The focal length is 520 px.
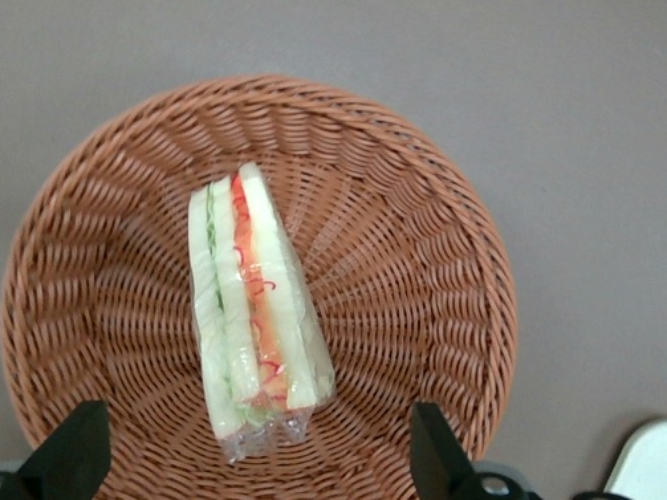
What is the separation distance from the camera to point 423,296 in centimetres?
33.7

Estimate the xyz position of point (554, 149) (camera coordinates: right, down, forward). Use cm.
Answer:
(14.4, -6.6, 34.4)

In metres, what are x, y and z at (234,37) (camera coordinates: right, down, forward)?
(-0.063, -0.134, 0.320)

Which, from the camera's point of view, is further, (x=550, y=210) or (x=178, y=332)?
(x=550, y=210)

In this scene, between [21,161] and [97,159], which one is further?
[21,161]

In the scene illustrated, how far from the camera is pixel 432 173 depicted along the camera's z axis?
0.921ft

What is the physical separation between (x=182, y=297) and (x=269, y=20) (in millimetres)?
185

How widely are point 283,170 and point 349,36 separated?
95 mm

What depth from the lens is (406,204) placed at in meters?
0.318

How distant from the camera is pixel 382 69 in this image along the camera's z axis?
0.330m

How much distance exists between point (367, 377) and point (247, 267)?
0.133 metres

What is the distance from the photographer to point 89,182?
0.279 m

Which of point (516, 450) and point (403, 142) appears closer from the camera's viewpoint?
point (403, 142)

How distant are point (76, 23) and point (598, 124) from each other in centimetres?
34.1

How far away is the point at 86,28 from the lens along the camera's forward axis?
0.312 m

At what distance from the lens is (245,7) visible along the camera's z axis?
1.045 ft

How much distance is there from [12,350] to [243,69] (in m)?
0.218

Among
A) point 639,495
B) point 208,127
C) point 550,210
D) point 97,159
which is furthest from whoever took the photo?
point 639,495

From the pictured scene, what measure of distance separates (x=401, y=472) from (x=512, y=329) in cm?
11.6

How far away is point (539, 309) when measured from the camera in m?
0.357

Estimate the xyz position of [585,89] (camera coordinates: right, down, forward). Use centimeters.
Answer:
(16.3, -10.4, 34.0)

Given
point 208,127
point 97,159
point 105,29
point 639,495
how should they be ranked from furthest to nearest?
point 639,495, point 105,29, point 208,127, point 97,159

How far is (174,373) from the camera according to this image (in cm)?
32.8
